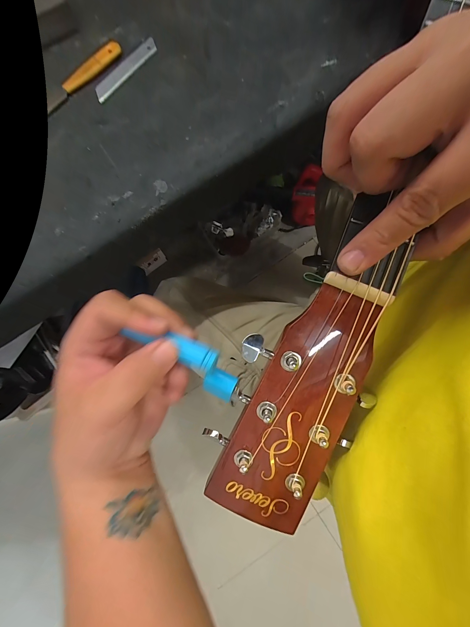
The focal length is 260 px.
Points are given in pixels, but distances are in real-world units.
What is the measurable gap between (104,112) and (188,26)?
0.16m

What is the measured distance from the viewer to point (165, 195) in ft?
0.94

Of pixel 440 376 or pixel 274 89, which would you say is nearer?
pixel 440 376

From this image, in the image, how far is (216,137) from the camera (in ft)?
0.97

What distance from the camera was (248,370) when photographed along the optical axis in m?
0.40

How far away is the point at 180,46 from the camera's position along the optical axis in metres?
0.32

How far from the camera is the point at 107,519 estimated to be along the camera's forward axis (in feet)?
0.57

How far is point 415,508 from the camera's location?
12.9 centimetres

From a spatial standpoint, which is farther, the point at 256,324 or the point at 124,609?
the point at 256,324

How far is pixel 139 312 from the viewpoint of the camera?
184mm

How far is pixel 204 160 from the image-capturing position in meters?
0.29

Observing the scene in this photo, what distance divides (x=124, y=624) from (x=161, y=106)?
1.494 feet

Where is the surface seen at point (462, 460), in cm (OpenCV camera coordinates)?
(11.1, 7.2, 12.5)

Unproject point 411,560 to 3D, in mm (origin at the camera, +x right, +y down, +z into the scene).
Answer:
(82, 114, 118)

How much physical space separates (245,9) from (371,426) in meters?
0.50

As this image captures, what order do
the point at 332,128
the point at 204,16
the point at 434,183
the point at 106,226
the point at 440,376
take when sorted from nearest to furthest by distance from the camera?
the point at 434,183
the point at 332,128
the point at 440,376
the point at 106,226
the point at 204,16

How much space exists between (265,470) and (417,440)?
99 mm

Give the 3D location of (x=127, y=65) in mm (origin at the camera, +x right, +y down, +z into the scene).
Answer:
(-132, -306, 315)

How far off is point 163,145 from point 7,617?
852 mm

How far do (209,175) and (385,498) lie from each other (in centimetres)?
31.9

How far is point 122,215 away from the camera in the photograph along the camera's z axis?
281 mm

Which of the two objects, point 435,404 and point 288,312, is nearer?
point 435,404

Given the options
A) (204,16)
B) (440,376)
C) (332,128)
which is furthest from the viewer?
(204,16)
